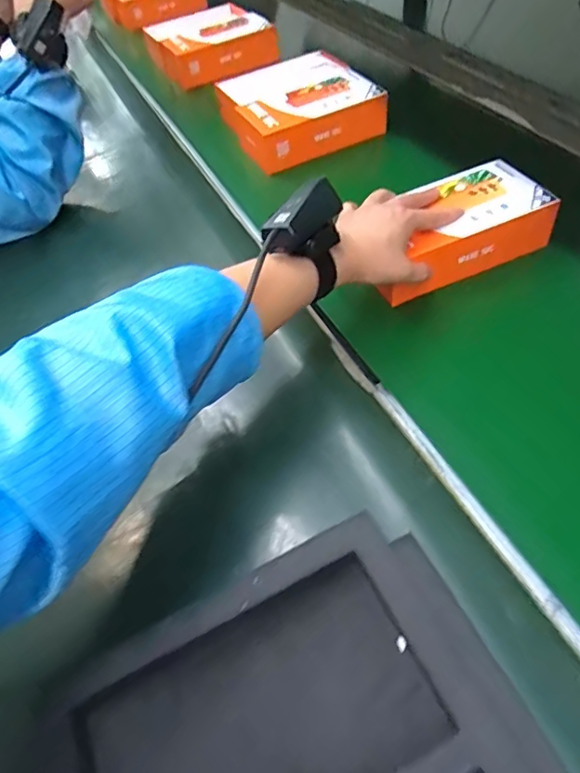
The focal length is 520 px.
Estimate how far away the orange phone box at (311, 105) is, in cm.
76.2
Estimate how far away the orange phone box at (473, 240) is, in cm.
55.2
